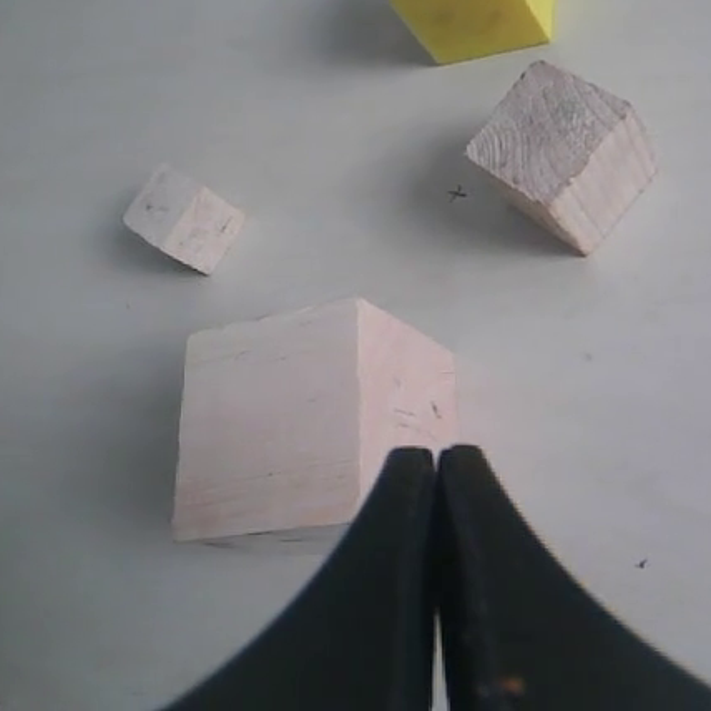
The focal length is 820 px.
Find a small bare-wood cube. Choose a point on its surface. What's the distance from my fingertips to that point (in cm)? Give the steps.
Where the fingertips would meet: pixel (436, 509), depth ≈ 12.0 cm
Small bare-wood cube: pixel (183, 216), depth ≈ 41.7 cm
Forward = object depth − fingertip depth = 41.7 − 12.0 = 29.7 cm
Right of the fingertips ≈ -12.4 cm
Down from the fingertips ≈ -6.6 cm
Straight-line distance = √(forward² + right² + down²) = √(29.7² + (-12.4)² + (-6.6)²) = 32.9 cm
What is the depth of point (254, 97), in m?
0.479
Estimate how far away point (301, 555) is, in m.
0.361
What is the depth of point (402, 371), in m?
0.302
